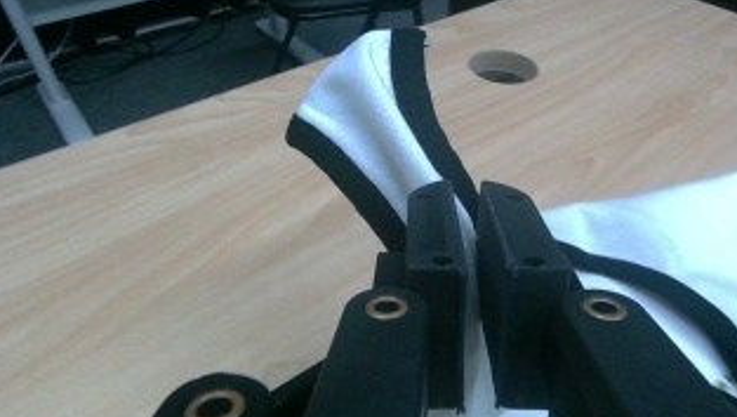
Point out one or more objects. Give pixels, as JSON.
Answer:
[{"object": "strap", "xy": [373, 123]}]

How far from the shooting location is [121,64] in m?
1.780

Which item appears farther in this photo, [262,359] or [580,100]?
[580,100]

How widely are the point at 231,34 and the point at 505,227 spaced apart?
80.56 inches

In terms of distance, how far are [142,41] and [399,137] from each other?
81.62 inches

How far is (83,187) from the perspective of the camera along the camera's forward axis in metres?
0.269

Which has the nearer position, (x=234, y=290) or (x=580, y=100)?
(x=234, y=290)

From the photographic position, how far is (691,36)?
391mm

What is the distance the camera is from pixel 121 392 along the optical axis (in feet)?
0.623

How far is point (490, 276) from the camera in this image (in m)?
0.084

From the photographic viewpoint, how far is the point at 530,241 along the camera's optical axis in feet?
0.254

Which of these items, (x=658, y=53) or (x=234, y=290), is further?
(x=658, y=53)

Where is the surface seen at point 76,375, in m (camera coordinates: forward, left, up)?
(0.195, 0.104, -0.060)

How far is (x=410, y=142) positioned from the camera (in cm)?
10.0

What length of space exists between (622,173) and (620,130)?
1.68 inches

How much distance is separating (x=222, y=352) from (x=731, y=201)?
0.239 m

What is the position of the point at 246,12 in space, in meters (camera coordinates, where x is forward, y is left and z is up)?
(2.064, 0.491, 0.791)

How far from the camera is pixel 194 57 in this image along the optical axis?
181.3 centimetres
